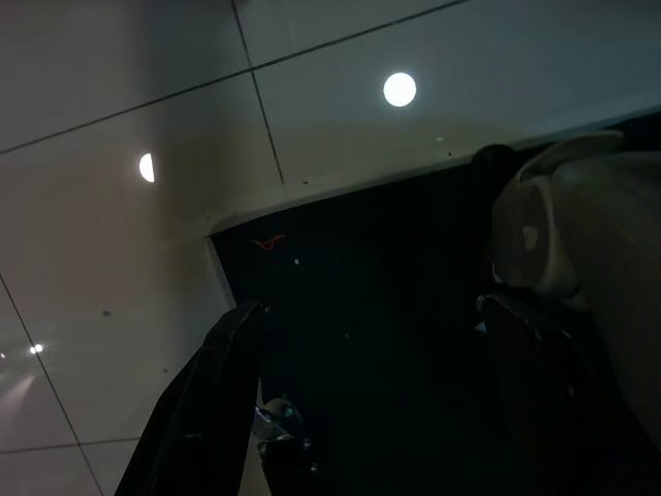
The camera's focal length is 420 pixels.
Query: In the actual world, the point at (x=492, y=304) is how far from the point at (x=309, y=438)? Answer in a sentence.
Result: From the point at (x=492, y=304) to the point at (x=309, y=438) it is 27.0 inches.
Query: Determine the additional camera distance of the point at (x=358, y=185) over the point at (x=492, y=304). Answer in a sentence.
Result: Taking the point at (x=492, y=304) as the reference, the point at (x=358, y=185) is farther away by 20.2 inches.
Query: Is the point at (x=69, y=423) less than 18 inches from the camera? Yes or no?
Result: no
Query: Along the viewing direction, how far away is the point at (x=240, y=17)? Answer in a sentence.
Result: From the lens, the point at (x=240, y=17) is about 23.4 inches away.
Query: Quick one: depth of the point at (x=230, y=240)? Tell me briefly.
Result: The camera depth at the point at (x=230, y=240) is 26.0 inches.
Query: Which one's further back, the point at (x=309, y=438) or the point at (x=493, y=332)? Answer in a sentence.
Result: Between the point at (x=309, y=438) and the point at (x=493, y=332), the object deeper in the scene is the point at (x=309, y=438).
